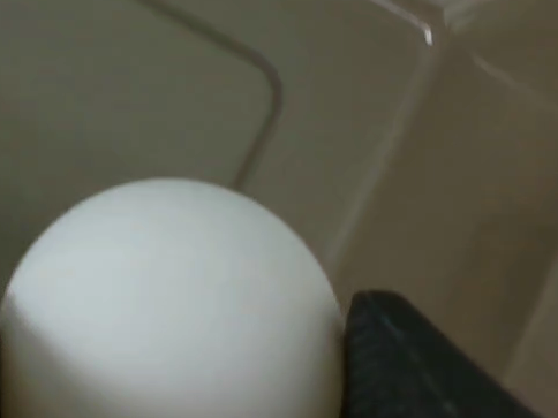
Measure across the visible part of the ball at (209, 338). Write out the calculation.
Real size ≈ 3.7 cm
Opposite edges: (1, 338), (340, 338)
Size in pixels = 340 − 1 = 339 px
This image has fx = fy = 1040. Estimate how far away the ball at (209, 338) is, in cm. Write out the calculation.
Distance = focal length × real size / size in pixels = 1040 × 3.7 / 339 = 11.4 cm
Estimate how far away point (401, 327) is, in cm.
10.3
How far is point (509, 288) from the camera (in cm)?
21.0
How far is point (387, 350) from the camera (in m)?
0.100
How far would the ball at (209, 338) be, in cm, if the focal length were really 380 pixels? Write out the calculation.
Distance = focal length × real size / size in pixels = 380 × 3.7 / 339 = 4.1 cm
